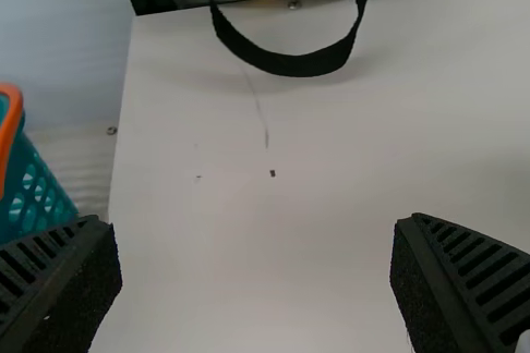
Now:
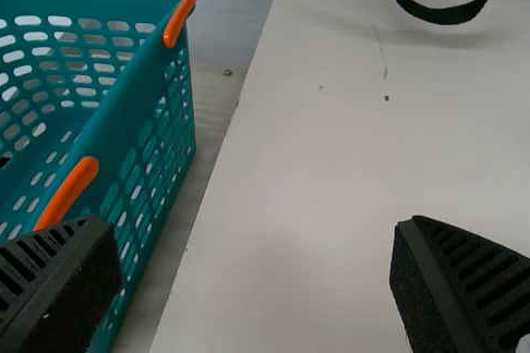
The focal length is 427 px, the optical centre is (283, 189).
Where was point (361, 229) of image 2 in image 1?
out of view
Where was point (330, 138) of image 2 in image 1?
[220, 248]
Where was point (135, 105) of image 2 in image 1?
out of view
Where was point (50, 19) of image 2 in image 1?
out of view
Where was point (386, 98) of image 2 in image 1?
[273, 174]
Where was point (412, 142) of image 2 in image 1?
[311, 228]
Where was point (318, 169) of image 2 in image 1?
[213, 296]
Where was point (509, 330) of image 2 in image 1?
on the gripper
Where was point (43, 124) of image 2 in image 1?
out of view
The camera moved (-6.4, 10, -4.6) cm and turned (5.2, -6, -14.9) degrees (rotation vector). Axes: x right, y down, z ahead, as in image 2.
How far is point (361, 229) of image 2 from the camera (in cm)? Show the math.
Match in image 1: out of view, so can't triangulate
Estimated depth ≈ 29.0 cm
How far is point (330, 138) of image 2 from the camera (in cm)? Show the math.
Match in image 1: (220, 248)
Lens distortion: small
Corrected for the turn = (220, 248) rotated by (-5.2, 6, 14.9) degrees = (246, 274)
Parallax in y = 274 - 138 = 136 px
Pixels from centre = 274 - 189 = 85 px
Depth = (focal length × move down - pixels from centre × move ahead) / parallax = (427 × 10 - 85 × (-4.6)) / 136 = (4270 - (-391)) / 136 = 4661 / 136 = 34.3 cm
